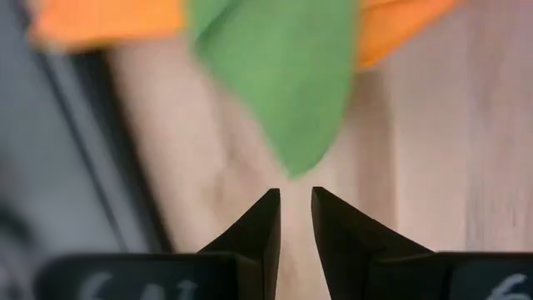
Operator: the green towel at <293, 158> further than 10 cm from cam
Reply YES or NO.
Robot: YES.
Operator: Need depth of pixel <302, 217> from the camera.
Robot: Close to 22.6 cm.
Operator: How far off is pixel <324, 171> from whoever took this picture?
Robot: About 20.6 cm.
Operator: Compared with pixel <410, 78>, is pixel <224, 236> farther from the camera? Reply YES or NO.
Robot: NO.
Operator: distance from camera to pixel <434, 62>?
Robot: Estimated at 15.9 cm.
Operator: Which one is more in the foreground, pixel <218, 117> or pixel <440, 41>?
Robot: Pixel <440, 41> is the nearer one.
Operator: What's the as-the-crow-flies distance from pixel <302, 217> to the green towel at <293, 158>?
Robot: Somewhere around 5.5 cm.
